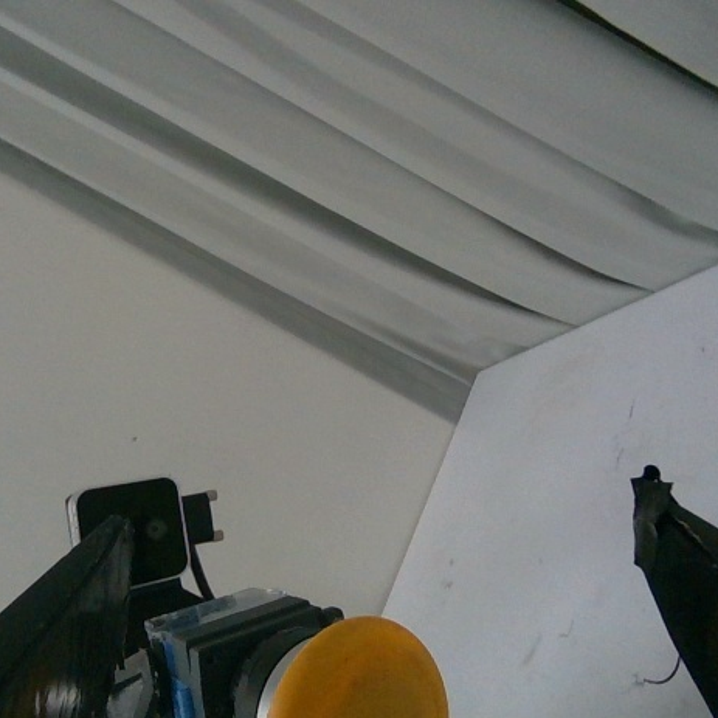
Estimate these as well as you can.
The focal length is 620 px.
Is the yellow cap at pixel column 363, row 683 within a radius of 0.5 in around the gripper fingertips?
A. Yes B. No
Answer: B. No
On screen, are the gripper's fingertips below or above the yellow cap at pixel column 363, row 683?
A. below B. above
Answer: B. above
